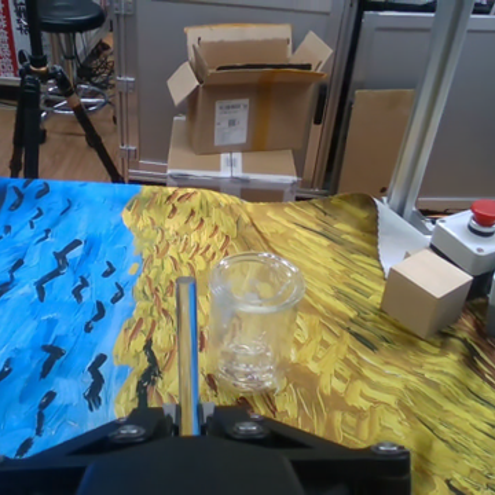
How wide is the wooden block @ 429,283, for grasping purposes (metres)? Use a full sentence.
Side to side, the width of the wooden block @ 429,283 is about 0.089 m.
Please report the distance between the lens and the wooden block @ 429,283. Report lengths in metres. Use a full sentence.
Relative to the camera, the wooden block @ 429,283 sits at a depth of 0.625 m.
